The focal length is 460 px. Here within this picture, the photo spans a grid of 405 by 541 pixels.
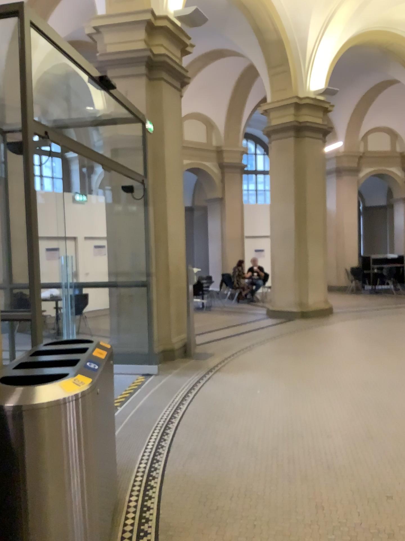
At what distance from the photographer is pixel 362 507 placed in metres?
2.72

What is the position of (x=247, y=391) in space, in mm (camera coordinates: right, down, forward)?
(466, 1307, 4891)

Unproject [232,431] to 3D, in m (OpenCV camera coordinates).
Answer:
(0.24, 1.37, 3.86)

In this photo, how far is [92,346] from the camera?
2691 mm

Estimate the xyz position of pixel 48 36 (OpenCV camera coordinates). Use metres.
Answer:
(-1.18, -1.77, 3.47)

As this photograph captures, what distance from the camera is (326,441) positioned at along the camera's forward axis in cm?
360

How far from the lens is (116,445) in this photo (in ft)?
11.8

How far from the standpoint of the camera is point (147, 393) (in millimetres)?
4922

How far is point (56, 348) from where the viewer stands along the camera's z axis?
8.59 ft

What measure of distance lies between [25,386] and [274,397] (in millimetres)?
3221

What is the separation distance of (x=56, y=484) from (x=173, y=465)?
157cm

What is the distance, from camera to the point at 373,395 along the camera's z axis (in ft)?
15.1

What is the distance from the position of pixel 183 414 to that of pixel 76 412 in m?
2.51

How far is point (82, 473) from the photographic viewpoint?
197 centimetres

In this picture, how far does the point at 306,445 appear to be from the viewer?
3535 mm

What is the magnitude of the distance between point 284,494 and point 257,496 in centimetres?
17
